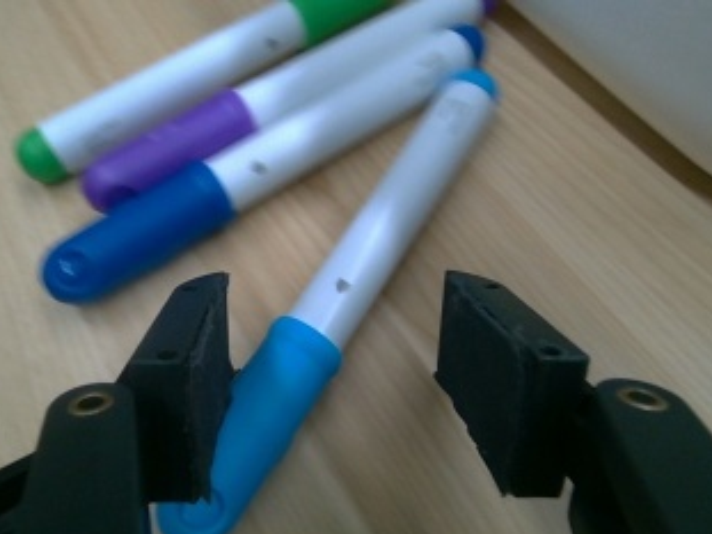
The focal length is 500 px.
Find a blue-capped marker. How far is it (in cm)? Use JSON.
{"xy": [161, 221], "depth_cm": 11.6}
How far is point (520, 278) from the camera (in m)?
0.122
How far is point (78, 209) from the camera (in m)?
0.136
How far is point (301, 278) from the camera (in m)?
0.125
